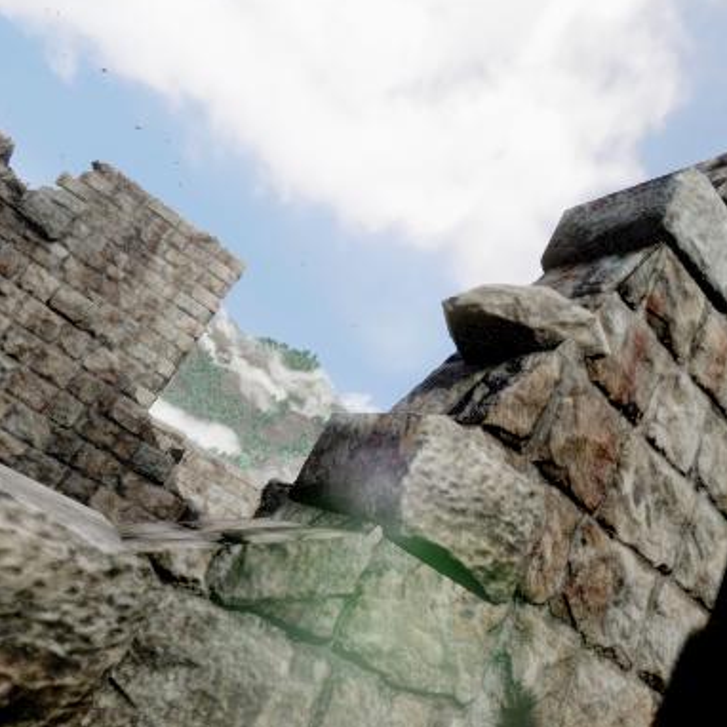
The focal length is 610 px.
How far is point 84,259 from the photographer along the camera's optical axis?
15.0m

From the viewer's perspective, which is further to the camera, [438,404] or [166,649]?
[438,404]

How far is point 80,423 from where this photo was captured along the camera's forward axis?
9.99 m

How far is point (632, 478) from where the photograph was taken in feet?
8.80

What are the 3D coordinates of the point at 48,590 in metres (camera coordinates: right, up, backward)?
(-0.72, -0.53, -1.41)

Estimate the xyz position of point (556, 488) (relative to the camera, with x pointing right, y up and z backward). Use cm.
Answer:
(79, -51, -241)

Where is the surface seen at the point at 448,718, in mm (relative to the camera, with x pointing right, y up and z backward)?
(297, -1235, -2029)

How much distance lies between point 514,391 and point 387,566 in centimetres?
84

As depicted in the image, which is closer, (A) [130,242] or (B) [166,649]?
(B) [166,649]

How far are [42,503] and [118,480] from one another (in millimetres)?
9302

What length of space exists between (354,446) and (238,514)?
1481 cm

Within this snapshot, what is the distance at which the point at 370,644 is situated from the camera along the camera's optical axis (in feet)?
6.22

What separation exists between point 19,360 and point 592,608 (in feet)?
31.4

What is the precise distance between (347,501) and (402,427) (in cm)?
33

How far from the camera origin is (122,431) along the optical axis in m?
10.3

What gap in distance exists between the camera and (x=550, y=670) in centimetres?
231

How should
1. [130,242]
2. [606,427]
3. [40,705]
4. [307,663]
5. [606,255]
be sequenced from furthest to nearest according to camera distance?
[130,242], [606,255], [606,427], [307,663], [40,705]

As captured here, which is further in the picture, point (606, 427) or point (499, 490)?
point (606, 427)

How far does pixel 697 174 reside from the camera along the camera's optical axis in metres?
3.07

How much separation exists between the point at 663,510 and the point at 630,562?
335 mm

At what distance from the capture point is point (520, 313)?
2629 millimetres

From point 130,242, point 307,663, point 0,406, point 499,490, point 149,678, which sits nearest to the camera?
point 149,678

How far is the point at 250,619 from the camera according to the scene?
170 centimetres
